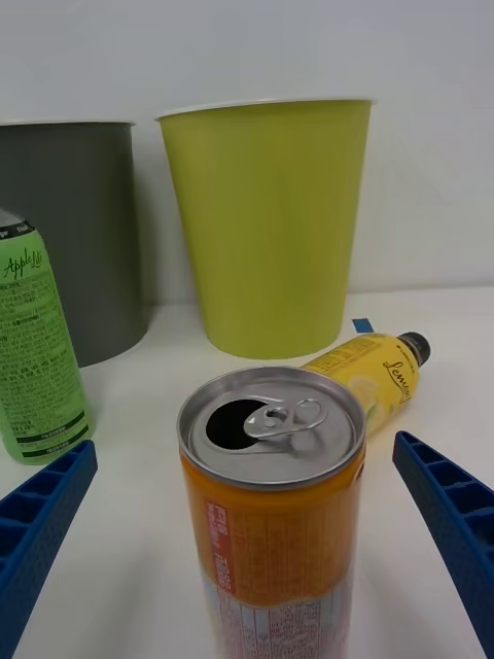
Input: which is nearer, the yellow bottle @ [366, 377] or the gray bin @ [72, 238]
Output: the yellow bottle
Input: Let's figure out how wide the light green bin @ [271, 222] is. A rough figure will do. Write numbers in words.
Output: one hundred sixty-seven millimetres
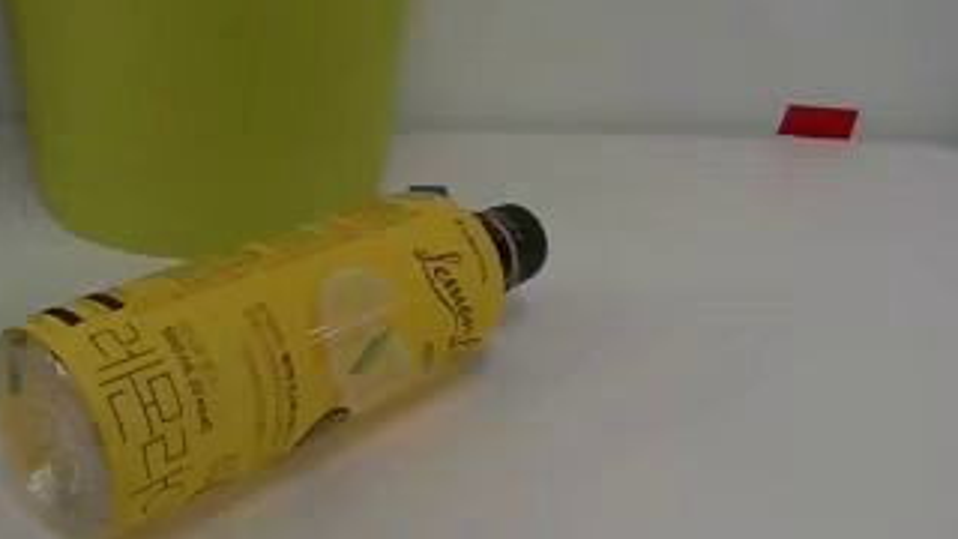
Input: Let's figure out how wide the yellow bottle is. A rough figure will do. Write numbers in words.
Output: fifty-nine millimetres
